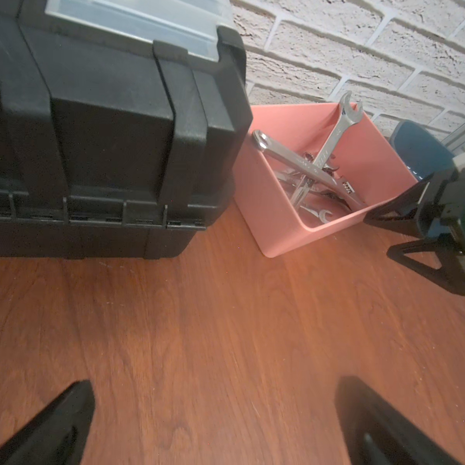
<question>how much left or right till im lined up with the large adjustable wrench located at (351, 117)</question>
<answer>19.8cm to the right.</answer>
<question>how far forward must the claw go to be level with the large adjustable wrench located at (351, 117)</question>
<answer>The large adjustable wrench located at (351, 117) is 35.9cm ahead.</answer>
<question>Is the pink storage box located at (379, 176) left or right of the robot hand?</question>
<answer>From what I can see, right.</answer>
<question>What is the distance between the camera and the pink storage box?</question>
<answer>It's roughly 40.8cm from the lens.</answer>
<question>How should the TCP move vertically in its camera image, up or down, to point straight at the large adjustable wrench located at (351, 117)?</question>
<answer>Up, in its own frame.</answer>
